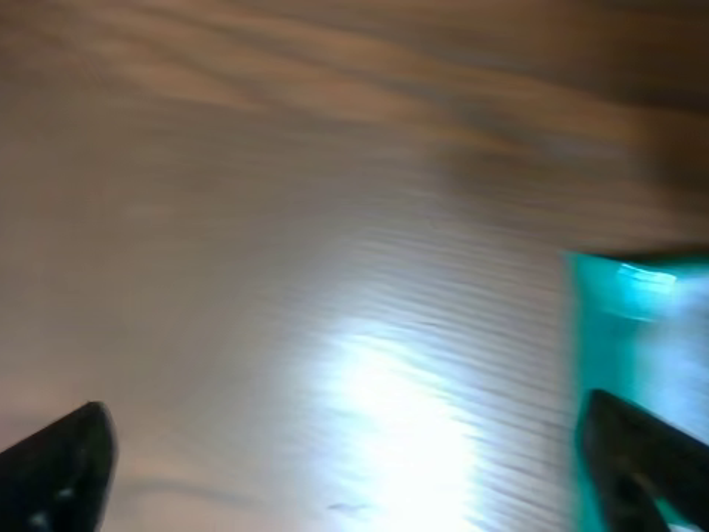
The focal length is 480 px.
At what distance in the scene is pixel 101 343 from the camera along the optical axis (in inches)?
9.88

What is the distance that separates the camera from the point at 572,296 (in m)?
0.161

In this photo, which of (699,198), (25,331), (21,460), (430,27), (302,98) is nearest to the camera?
(21,460)

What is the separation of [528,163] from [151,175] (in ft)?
0.538

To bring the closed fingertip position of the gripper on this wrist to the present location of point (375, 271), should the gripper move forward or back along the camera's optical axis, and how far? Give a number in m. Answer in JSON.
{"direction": "forward", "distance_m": 0.091}

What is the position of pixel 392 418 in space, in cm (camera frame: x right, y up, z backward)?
(1.5, -6.1, -19.2)

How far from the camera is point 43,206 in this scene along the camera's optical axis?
252 mm

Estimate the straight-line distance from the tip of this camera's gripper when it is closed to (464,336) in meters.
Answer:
0.093

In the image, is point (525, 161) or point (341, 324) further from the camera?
point (341, 324)

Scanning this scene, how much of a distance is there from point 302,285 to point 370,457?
76mm

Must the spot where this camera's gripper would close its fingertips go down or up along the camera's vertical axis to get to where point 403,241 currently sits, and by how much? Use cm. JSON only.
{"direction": "up", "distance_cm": 4.4}

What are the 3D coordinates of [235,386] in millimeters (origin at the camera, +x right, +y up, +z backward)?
(-55, -56, -220)

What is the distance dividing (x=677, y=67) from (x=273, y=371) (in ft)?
0.590

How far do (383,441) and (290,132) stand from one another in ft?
0.426

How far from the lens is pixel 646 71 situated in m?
0.144

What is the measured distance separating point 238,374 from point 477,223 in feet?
0.414

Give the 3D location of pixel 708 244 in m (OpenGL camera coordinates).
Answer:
(0.105, 0.006, -0.145)

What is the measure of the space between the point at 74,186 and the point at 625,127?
245 mm

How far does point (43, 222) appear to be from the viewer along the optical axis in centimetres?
25.4

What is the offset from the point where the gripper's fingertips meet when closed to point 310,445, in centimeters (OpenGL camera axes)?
(-1.5, -4.4, -11.4)

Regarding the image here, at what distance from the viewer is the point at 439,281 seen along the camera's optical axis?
17.7cm

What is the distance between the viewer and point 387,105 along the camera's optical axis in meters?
0.174

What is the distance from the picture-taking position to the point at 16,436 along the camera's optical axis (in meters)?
0.294

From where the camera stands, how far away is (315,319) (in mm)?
199

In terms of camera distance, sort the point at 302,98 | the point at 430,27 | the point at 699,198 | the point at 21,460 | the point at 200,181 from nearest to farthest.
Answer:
1. the point at 21,460
2. the point at 699,198
3. the point at 430,27
4. the point at 302,98
5. the point at 200,181

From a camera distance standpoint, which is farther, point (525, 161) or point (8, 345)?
point (8, 345)

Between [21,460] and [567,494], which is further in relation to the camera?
[567,494]
